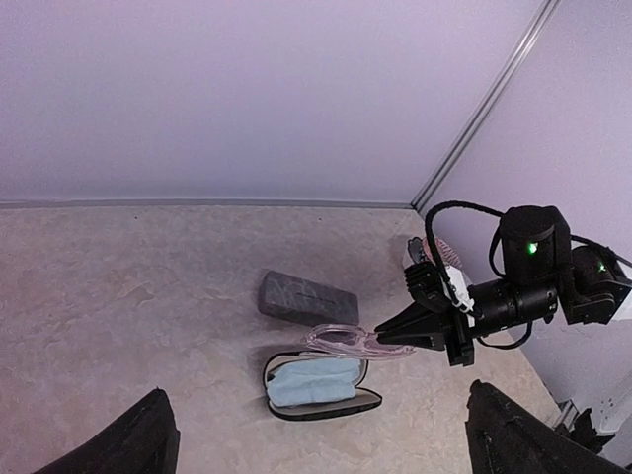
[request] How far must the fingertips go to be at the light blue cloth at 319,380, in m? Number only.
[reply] 0.397
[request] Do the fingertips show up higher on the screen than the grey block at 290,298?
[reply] no
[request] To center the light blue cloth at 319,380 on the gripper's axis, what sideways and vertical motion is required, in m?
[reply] 0.003 right, 0.296 down
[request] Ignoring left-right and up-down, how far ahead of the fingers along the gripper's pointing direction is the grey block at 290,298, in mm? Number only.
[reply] 368
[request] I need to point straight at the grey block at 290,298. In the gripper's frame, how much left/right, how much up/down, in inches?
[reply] 1.6 left, 8.9 down
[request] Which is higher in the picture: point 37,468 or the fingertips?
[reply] the fingertips
